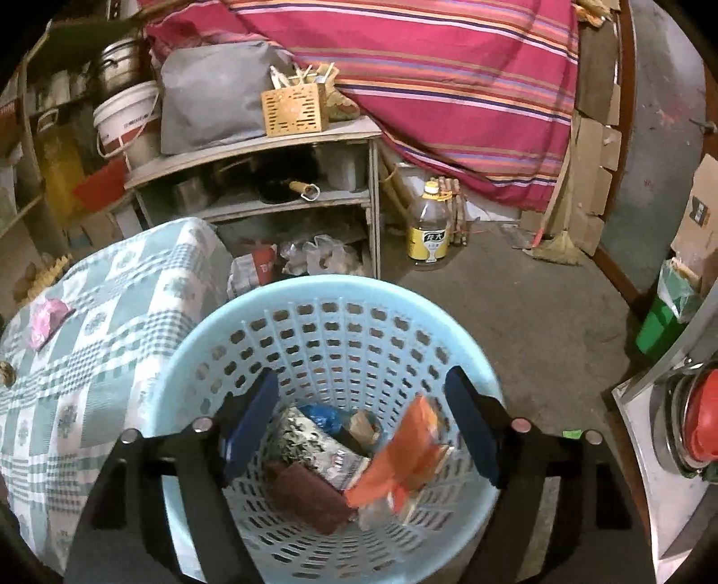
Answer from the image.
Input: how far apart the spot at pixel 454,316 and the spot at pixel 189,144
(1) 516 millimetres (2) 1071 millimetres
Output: 2
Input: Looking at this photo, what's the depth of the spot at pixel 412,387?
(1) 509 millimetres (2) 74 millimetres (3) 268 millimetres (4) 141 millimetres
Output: 3
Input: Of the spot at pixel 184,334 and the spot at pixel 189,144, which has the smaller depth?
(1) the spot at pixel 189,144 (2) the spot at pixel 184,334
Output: 2
